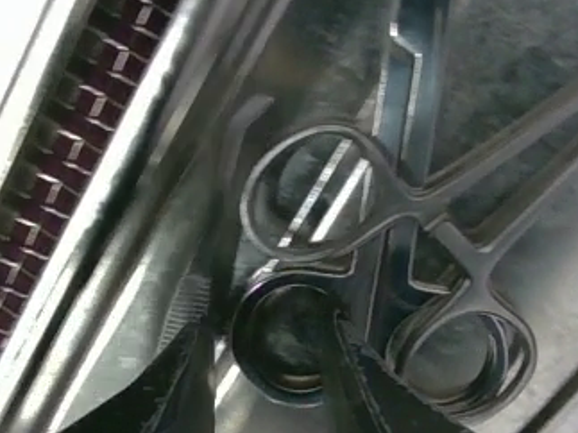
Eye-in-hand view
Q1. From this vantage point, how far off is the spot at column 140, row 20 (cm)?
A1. 14.3 centimetres.

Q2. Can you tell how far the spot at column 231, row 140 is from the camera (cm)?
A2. 15.1 centimetres.

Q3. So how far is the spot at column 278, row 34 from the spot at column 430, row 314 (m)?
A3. 0.062 metres.

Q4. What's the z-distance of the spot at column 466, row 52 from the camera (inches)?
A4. 5.6 inches.

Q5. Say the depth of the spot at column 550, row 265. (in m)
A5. 0.150 metres.

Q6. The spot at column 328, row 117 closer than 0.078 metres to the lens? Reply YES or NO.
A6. NO.

